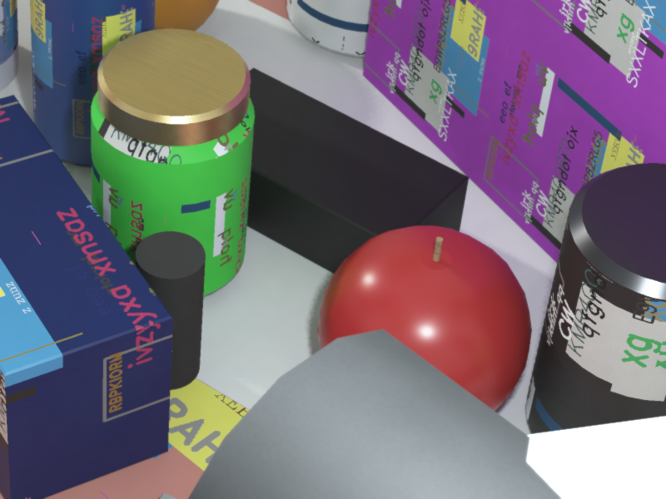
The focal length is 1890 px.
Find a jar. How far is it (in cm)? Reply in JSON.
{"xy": [175, 145], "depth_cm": 72.3}
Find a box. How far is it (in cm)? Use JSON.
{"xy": [337, 178], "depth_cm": 80.0}
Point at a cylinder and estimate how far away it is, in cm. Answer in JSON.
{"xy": [179, 293], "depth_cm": 71.3}
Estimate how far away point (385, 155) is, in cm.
81.3
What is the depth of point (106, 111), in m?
0.729
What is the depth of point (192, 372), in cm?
74.9
